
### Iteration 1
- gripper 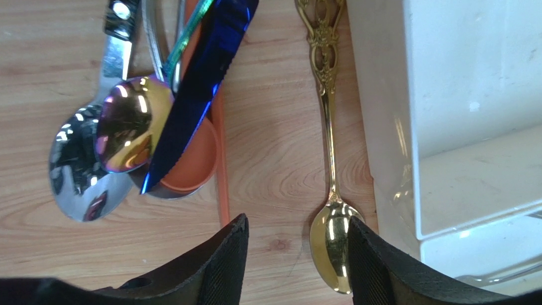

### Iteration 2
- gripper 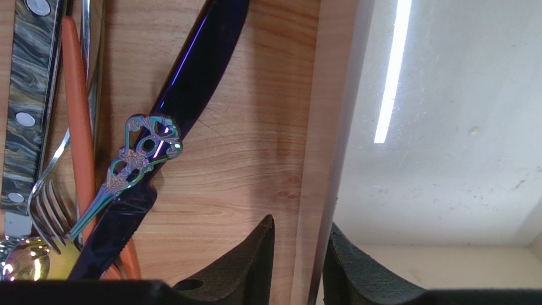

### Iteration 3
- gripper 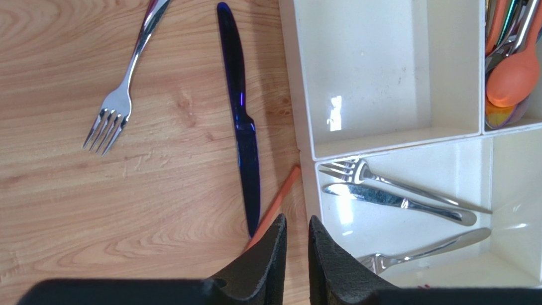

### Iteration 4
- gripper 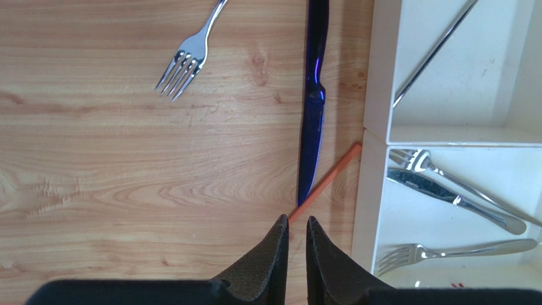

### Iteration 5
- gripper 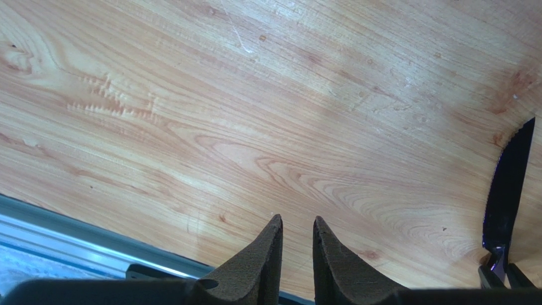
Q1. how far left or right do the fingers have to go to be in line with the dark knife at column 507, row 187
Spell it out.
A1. Right thirteen centimetres

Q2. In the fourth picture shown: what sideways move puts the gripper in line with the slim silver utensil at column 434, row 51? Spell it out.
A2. Right twelve centimetres

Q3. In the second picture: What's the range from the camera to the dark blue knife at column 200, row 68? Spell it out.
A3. Twelve centimetres

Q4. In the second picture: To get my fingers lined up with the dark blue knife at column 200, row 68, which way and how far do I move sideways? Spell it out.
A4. Left four centimetres

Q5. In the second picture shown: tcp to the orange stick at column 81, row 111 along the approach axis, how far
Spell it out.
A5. One centimetre

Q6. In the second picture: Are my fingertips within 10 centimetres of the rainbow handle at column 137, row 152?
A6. Yes

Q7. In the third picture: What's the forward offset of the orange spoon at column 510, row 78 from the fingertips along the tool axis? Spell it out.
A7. Sixteen centimetres

